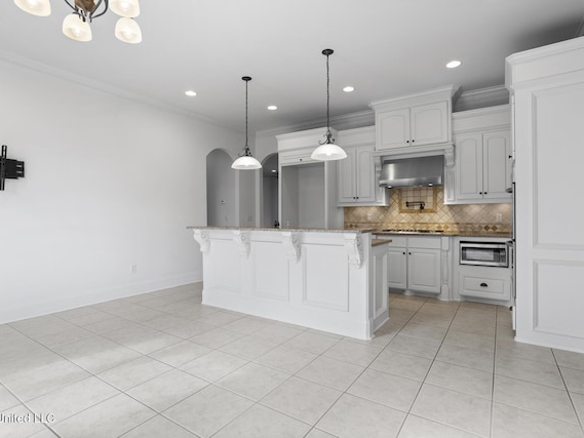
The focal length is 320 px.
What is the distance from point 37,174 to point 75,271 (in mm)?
1264

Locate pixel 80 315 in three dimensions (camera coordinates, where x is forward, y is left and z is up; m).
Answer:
(3.78, 2.51, -1.14)

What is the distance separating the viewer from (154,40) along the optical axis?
324cm

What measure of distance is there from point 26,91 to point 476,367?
5.34m

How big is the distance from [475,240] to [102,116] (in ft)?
17.5

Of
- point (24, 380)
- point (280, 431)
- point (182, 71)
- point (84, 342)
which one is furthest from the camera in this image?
point (182, 71)

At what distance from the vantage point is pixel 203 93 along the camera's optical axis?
15.3ft

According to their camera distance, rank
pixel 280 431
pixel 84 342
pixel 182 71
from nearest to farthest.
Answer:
pixel 280 431 → pixel 84 342 → pixel 182 71

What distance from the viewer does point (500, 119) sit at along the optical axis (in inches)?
166

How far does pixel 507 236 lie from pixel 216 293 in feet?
12.5

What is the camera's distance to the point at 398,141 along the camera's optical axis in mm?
4733

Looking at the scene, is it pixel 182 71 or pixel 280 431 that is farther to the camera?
pixel 182 71

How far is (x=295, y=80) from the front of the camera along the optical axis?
419 centimetres

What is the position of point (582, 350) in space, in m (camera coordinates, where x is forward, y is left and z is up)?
(2.66, -2.45, -1.10)

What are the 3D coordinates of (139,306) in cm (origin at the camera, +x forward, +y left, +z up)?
(416, 200, -114)

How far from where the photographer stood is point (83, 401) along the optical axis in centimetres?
201

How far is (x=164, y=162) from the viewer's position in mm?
5202

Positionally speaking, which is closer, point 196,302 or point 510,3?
point 510,3

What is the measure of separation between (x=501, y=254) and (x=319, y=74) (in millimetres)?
3264

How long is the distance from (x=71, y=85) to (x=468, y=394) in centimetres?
528

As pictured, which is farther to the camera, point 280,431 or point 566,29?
point 566,29

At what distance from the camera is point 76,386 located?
218cm

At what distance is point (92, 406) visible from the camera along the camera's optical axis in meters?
1.95
